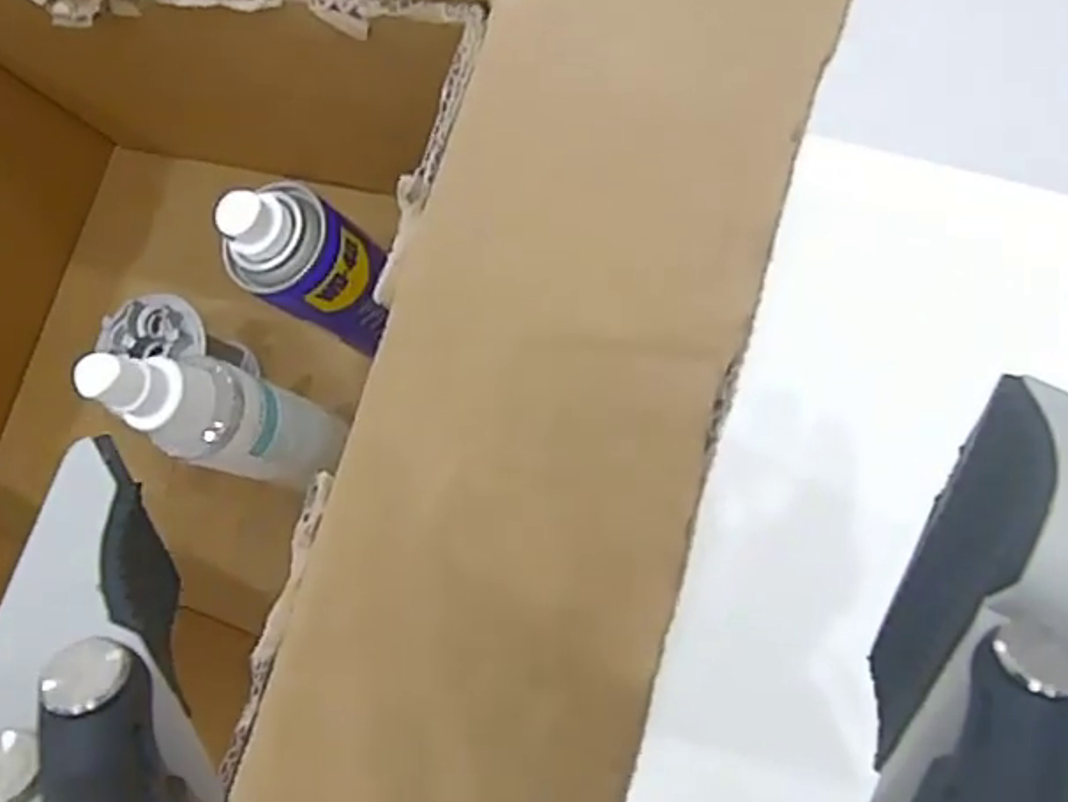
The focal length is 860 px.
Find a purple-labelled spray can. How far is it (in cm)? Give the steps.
Location: (304, 262)
Opposite edges: (279, 308), (332, 206)
Size in the image = sqrt((332 - 279)^2 + (308 - 206)^2) = 115 px
Actual size: about 4.2 cm
Distance from the camera = focal length * actual size / size in the image = 860 * 4.2 / 115 = 31.4 cm
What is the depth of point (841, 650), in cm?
32.1
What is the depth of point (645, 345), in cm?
15.0
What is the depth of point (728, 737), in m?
0.326
